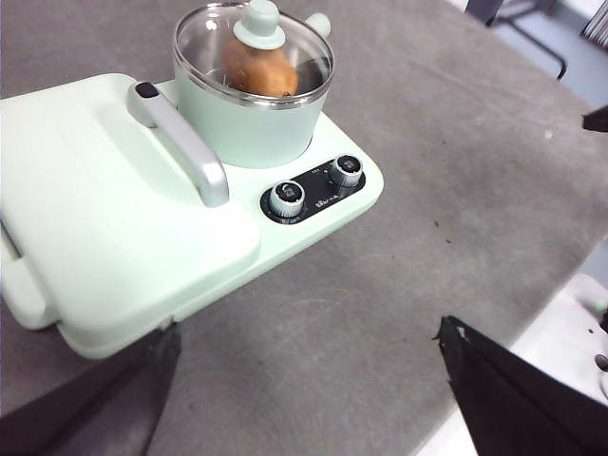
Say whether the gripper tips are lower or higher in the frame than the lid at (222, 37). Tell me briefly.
The gripper tips are lower in the frame.
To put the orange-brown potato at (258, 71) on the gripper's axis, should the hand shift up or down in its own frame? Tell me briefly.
Move up.
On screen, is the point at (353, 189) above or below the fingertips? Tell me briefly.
The point at (353, 189) appears above the fingertips in the photo.
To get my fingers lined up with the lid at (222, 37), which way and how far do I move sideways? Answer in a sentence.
The left/right gap between the gripper fingers and the lid at (222, 37) measures 9.4cm to the left.
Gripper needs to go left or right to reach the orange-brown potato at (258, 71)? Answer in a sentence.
The orange-brown potato at (258, 71) is positioned to the gripper's left.
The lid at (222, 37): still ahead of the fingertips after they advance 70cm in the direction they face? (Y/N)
N
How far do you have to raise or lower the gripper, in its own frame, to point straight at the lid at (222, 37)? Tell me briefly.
It's 10.0cm up.
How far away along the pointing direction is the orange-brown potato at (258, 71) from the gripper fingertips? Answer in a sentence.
The approach-axis offset between the TCP and the orange-brown potato at (258, 71) is 34.5cm.
